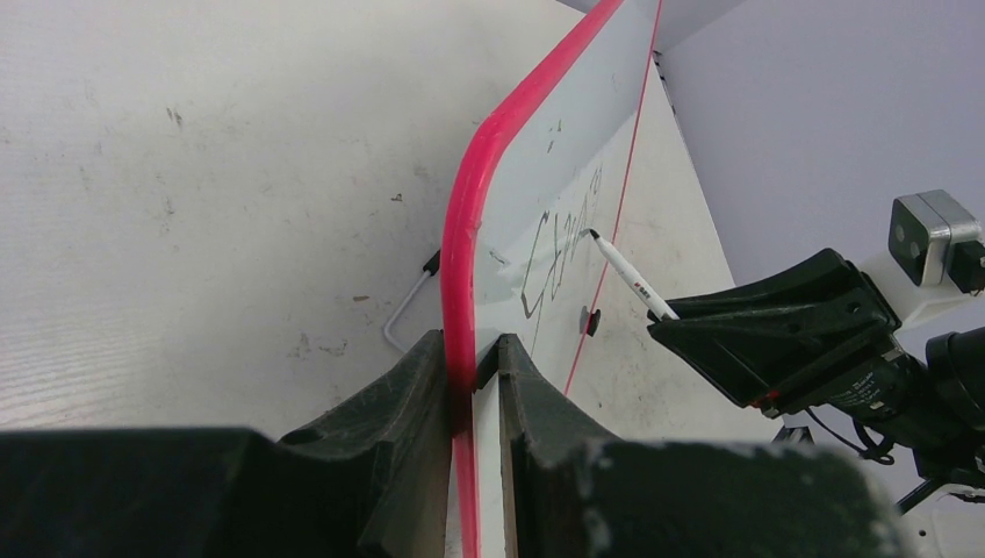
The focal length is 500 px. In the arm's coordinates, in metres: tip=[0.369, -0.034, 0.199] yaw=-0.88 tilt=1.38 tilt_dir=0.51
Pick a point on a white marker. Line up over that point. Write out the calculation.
White marker: at (664, 310)
Going straight down, the gripper lands at: (247, 417)
Gap right in the picture ≈ 0.197 m
Gap up in the picture ≈ 0.076 m
Picture right, in the arm's axes = (cos(yaw), sin(yaw)) = (cos(-0.88), sin(-0.88)) = (0.637, -0.771)
Picture up, in the arm's axes = (-sin(yaw), cos(yaw)) = (0.771, 0.637)
Move = gap right × picture right + gap up × picture up = 0.197 × (0.637, -0.771) + 0.076 × (0.771, 0.637) = (0.184, -0.103) m
Goal = tip + move = (0.369, -0.034) + (0.184, -0.103) = (0.553, -0.137) m
Length of the move = √(0.184² + (-0.103)²) = 0.211 m
Lined up before moving (within 0.02 m)? 0.211 ≥ 0.02, so no
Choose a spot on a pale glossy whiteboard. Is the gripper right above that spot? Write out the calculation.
Pale glossy whiteboard: at (545, 163)
Going straight down, the gripper lands at: (247, 417)
Gap right in the picture ≈ -0.002 m
Gap up in the picture ≈ 0.046 m
Picture right, in the arm's axes = (cos(yaw), sin(yaw)) = (cos(-0.88), sin(-0.88)) = (0.637, -0.771)
Picture up, in the arm's axes = (-sin(yaw), cos(yaw)) = (0.771, 0.637)
Move = gap right × picture right + gap up × picture up = -0.002 × (0.637, -0.771) + 0.046 × (0.771, 0.637) = (0.034, 0.031) m
Goal = tip + move = (0.369, -0.034) + (0.034, 0.031) = (0.403, -0.003) m
Length of the move = √(0.034² + 0.031²) = 0.046 m
Lined up (within 0.02 m)? 0.046 ≥ 0.02, so no
